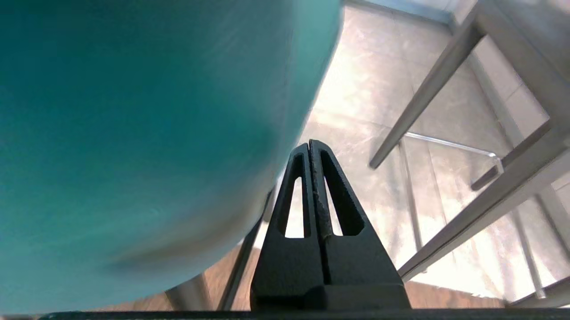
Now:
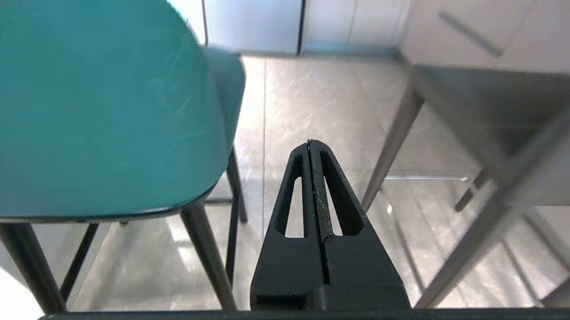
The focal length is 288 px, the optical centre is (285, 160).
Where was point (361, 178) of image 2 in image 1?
[379, 134]
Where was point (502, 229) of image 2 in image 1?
[539, 178]
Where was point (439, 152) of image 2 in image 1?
[469, 129]
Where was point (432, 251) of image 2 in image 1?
[437, 221]
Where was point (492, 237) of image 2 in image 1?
[522, 187]
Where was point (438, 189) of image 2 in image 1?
[458, 164]
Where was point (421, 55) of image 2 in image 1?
hidden
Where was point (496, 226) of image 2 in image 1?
[532, 173]
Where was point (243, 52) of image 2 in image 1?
out of view
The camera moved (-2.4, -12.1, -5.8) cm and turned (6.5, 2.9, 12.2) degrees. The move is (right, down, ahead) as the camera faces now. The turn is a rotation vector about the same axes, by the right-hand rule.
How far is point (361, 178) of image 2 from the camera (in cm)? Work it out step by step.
Match in image 1: (379, 134)
Lens distortion: small
Corrected for the turn = (379, 134) rotated by (-6.5, -2.9, -12.2) degrees = (359, 149)
Disparity in y = 149 − 178 = -29 px
Pixels from centre = 149 − 160 = -11 px
Depth = (focal length × move down − pixels from centre × move ahead) / disparity = (288 × (-12.1) − (-11) × (-5.8)) / (-29) = (-3484.8 − 63.8) / (-29) = -3548.6 / (-29) = 122.4 cm
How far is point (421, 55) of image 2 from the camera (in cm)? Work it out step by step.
Match in image 1: hidden, so can't triangulate
Depth by eye ≈ 183.4 cm
